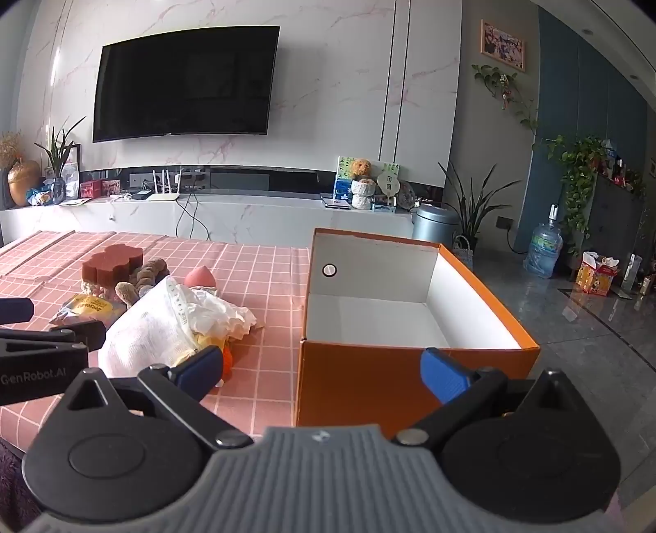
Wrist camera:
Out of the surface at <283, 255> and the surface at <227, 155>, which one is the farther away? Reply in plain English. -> That would be the surface at <227, 155>.
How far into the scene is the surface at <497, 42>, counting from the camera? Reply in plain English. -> The camera is 1.42 m from the surface at <497, 42>.
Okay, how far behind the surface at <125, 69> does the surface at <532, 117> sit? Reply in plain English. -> Approximately 0.36 m.
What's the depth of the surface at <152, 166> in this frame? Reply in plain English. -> Close to 1.67 m.
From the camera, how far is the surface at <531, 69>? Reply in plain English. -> Depth: 1.48 m.
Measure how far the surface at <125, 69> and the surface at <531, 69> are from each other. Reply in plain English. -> Estimated: 2.77 m.
